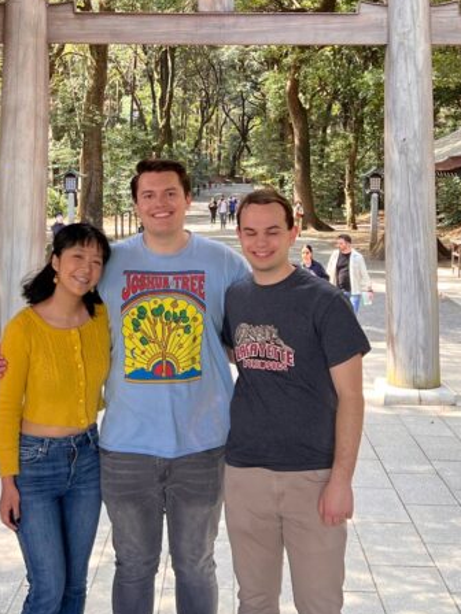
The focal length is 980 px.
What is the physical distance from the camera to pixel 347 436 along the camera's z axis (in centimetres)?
306

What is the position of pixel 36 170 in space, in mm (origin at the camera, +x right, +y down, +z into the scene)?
(-1772, -1241, 8828)

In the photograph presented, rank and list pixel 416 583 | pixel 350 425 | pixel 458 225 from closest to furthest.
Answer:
pixel 350 425
pixel 416 583
pixel 458 225

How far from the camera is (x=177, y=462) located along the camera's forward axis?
10.7ft

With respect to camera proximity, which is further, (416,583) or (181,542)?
(416,583)

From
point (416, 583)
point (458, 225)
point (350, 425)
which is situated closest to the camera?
point (350, 425)

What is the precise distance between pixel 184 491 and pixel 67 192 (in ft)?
60.5

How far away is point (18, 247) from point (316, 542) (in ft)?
20.4

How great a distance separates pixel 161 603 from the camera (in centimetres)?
485

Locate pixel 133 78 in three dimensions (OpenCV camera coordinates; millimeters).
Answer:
(-4270, -10065, 42420)

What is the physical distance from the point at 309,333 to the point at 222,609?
87.0 inches

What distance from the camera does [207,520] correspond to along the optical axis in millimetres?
3371

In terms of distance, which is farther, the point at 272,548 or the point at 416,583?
the point at 416,583

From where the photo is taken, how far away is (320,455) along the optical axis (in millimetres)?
3114

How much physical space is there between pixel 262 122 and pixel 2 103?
40.3 metres

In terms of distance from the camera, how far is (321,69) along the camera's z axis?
28.8m

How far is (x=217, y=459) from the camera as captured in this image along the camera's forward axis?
10.8 feet

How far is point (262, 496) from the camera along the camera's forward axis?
3166 mm

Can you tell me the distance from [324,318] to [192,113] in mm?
56875

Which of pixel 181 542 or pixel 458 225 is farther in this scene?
pixel 458 225

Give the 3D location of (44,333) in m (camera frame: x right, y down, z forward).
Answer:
(-0.60, 0.08, 3.21)

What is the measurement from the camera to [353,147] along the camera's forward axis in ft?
112

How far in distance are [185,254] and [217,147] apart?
60.6m
